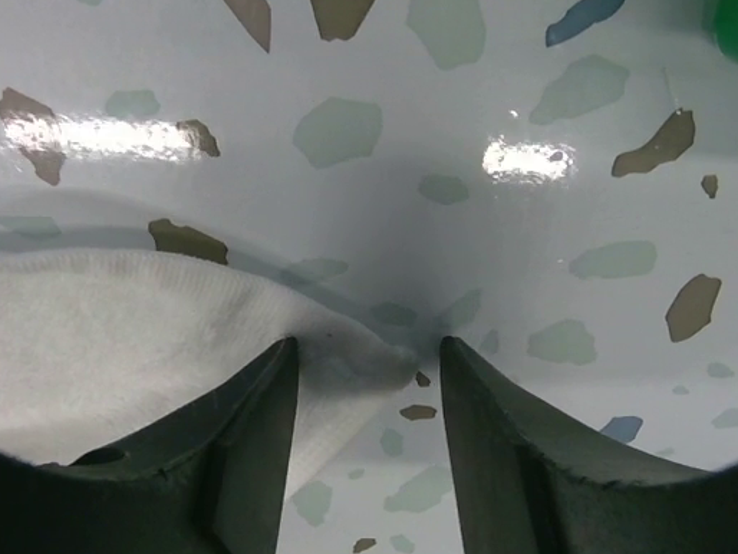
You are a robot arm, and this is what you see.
How far does the camera sit from point [285, 16]?
a. 7.6 centimeters
b. 11.0 centimeters
c. 5.3 centimeters
Answer: b.
I'd like to know the distance between point [50, 517] and point [695, 319].
a. 15.2 centimeters
b. 26.9 centimeters
Answer: a.
How far does the camera sit from point [399, 148]?
a. 19.6 centimeters
b. 12.4 centimeters
Answer: b.
Which has the lower depth value, point [408, 333] or point [692, 132]?
a. point [692, 132]
b. point [408, 333]
Answer: a.
Distance from camera to point [322, 282]: does it exceed 7 centimeters?
a. Yes
b. No
Answer: a.
Of point [50, 517] and point [695, 319], is the latter farther from the camera?
a. Yes
b. No
Answer: a.
Using depth, how far is point [408, 333] from point [692, 132]?
a. 8.1 centimeters
b. 17.5 centimeters
c. 38.0 centimeters
d. 3.7 centimeters
Answer: a.
